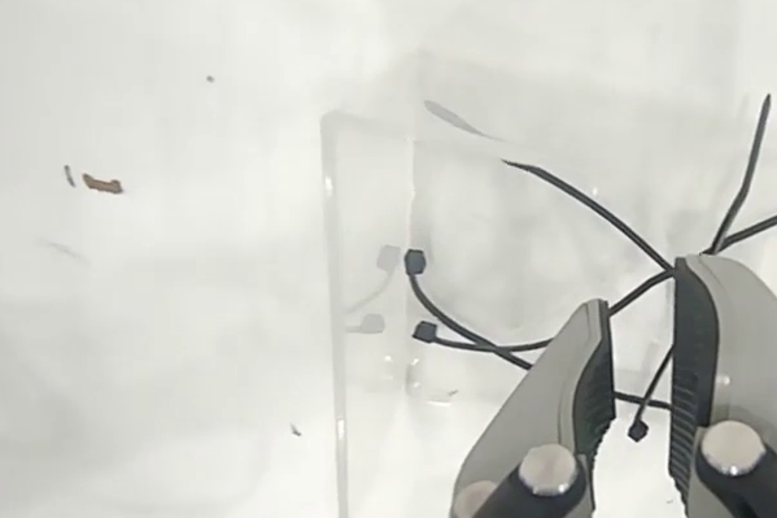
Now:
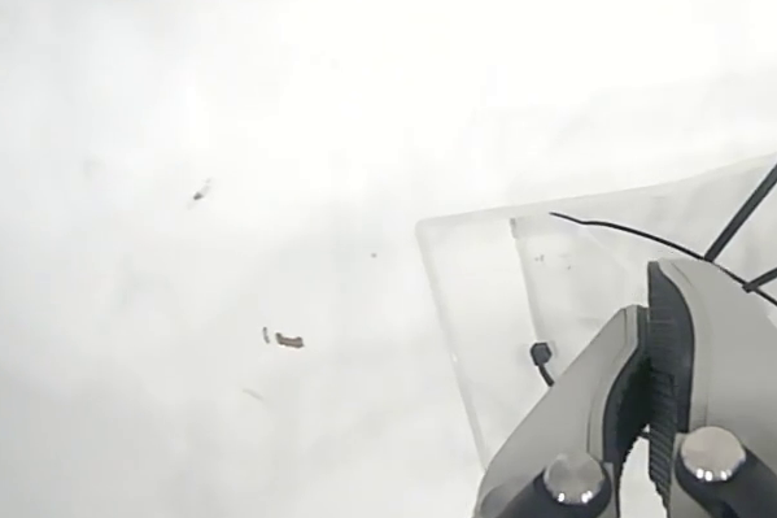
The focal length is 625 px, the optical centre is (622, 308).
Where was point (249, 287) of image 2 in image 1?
[35, 110]
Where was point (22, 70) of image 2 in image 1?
out of view
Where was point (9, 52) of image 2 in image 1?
out of view
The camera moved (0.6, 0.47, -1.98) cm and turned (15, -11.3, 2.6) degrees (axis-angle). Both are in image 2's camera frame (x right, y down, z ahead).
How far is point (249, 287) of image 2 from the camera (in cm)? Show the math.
Match in image 1: (35, 110)
Lens distortion: too large to triangulate
Estimated depth: about 16.1 cm
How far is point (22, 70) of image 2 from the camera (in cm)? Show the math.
Match in image 1: out of view, so can't triangulate
Estimated depth: about 15.0 cm
